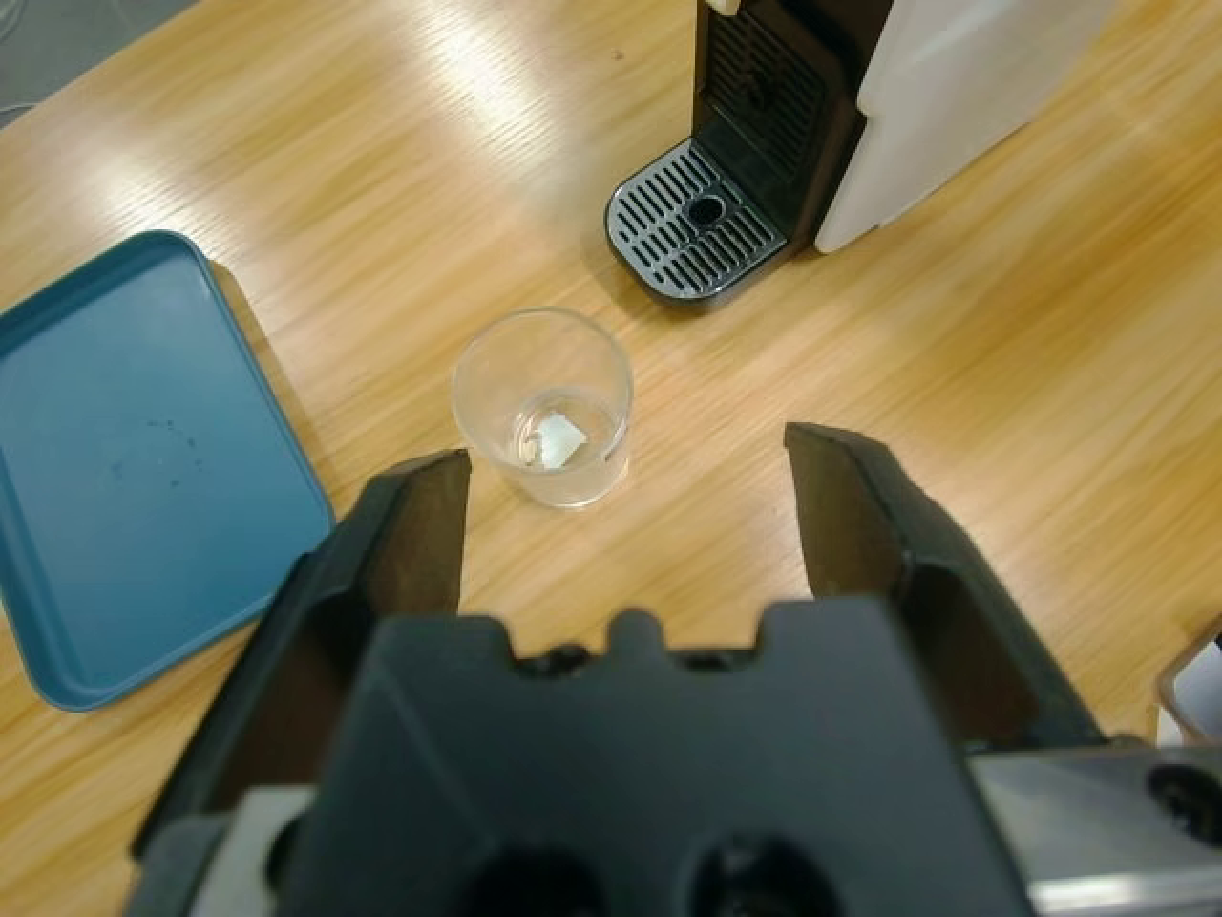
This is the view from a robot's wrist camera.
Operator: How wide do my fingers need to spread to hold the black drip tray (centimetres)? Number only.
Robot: 7.1
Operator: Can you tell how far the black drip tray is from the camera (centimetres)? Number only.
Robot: 30.0
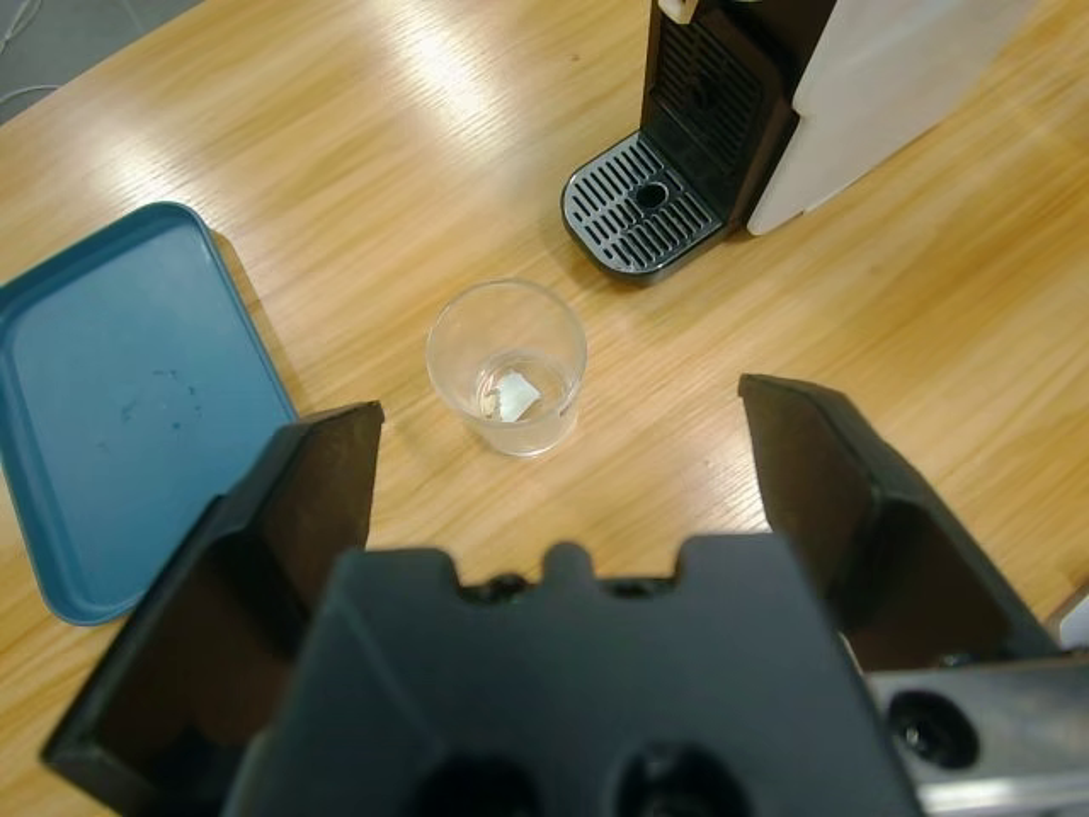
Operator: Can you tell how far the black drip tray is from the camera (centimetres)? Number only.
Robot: 30.3
